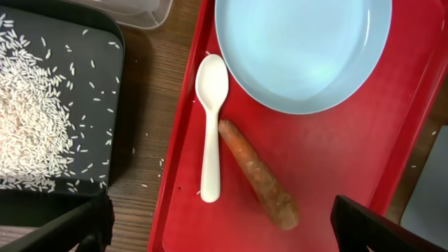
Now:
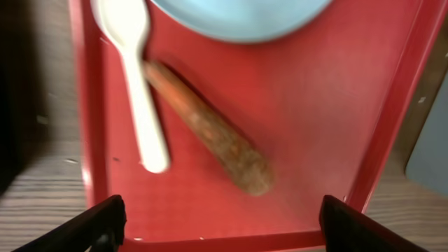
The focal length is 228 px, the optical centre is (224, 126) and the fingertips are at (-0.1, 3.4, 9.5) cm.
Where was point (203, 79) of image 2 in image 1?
[256, 135]
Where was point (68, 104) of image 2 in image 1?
[155, 142]
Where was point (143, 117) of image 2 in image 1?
[210, 159]
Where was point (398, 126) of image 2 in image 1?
[396, 185]
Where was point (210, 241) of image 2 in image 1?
out of view
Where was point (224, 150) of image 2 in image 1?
[267, 190]
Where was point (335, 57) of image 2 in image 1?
[351, 130]
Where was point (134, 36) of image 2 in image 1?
[218, 102]
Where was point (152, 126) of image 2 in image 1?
[215, 166]
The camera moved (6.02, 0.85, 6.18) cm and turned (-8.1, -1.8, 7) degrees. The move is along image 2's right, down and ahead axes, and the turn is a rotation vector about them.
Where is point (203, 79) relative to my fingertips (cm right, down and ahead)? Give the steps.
In image 1: (256, 135)
Lens distortion: small
Corrected for the turn = (256, 135) rotated by (8.1, 1.8, -7) degrees = (262, 98)
Shift in x = 262 − 203 = 59 px
Pixels from centre = 262 − 224 = 38 px
Depth = (focal length × move right − pixels from centre × move ahead) / shift = (228 × 6.02 − 38 × 6.18) / 59 = (1372.56 − 234.84) / 59 = 1137.72 / 59 = 19.3 cm
Right of the camera = (x − centre x) × depth / focal length = (203 − 224) × 19.3 / 228 = -1.8 cm
Down from the camera = (y − centre y) × depth / focal length = (79 − 126) × 19.3 / 228 = -4.0 cm
From the fingertips = (right, down, depth) − fingertips = (-1.8, -4.0, 19.3) − (-0.1, 3.4, 9.5) = (-1.7, -7.4, 9.8) cm
Would closing now pinch that exact spot? no
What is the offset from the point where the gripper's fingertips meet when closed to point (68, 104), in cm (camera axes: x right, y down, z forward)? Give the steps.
In image 1: (155, 142)
Lens distortion: small
Corrected for the turn = (155, 142) rotated by (8.1, 1.8, -7) degrees = (163, 118)
Shift in x = 163 − 68 = 95 px
Pixels from centre = 163 − 224 = -61 px
Depth = (focal length × move right − pixels from centre × move ahead) / shift = (228 × 6.02 − (-61) × 6.18) / 95 = (1372.56 − (-376.98)) / 95 = 1749.54 / 95 = 18.4 cm
Right of the camera = (x − centre x) × depth / focal length = (68 − 224) × 18.4 / 228 = -12.6 cm
Down from the camera = (y − centre y) × depth / focal length = (104 − 126) × 18.4 / 228 = -1.8 cm
From the fingertips = (right, down, depth) − fingertips = (-12.6, -1.8, 18.4) − (-0.1, 3.4, 9.5) = (-12.5, -5.2, 8.9) cm
Would closing now pinch that exact spot? no
